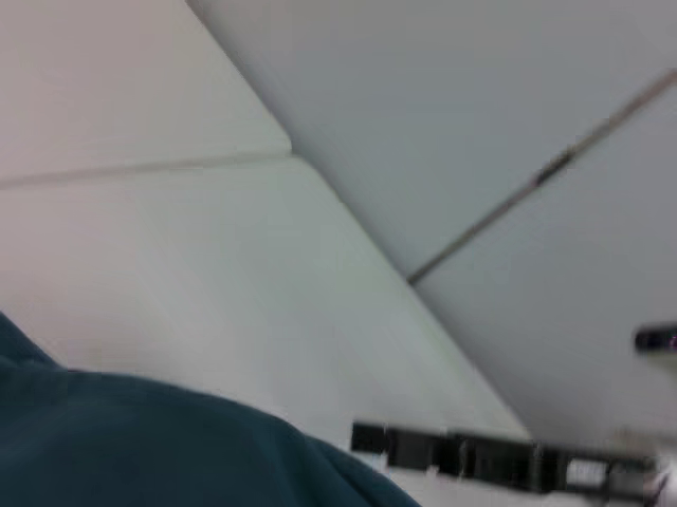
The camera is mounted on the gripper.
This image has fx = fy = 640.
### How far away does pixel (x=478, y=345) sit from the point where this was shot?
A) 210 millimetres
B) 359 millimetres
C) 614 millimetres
C

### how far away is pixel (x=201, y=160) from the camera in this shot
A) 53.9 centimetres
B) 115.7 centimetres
A

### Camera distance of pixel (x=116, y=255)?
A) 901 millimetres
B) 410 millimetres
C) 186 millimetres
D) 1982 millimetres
B

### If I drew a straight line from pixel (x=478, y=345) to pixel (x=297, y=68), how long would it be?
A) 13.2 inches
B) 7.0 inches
A

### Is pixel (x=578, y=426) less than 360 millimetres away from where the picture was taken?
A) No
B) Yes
A

